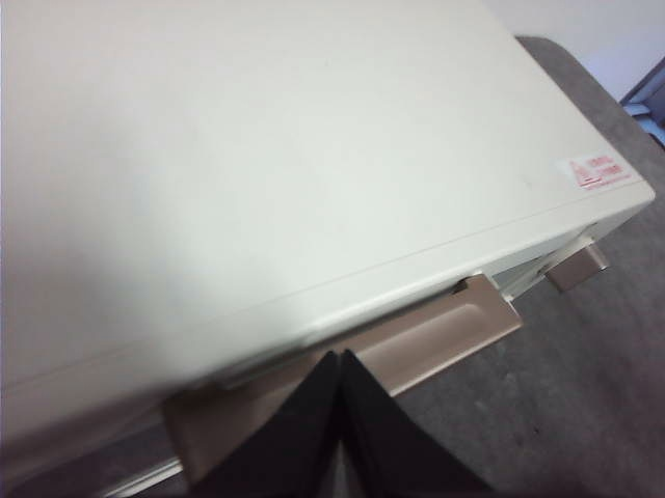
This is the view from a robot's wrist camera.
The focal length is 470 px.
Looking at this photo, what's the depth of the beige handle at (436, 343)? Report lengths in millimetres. 171 mm.
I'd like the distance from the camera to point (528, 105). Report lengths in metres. 0.271 m.
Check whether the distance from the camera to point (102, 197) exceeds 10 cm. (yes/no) Yes.
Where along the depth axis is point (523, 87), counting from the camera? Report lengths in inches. 11.1 in.
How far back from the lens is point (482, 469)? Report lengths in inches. 14.5 in.
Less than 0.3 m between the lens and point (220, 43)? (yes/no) Yes.
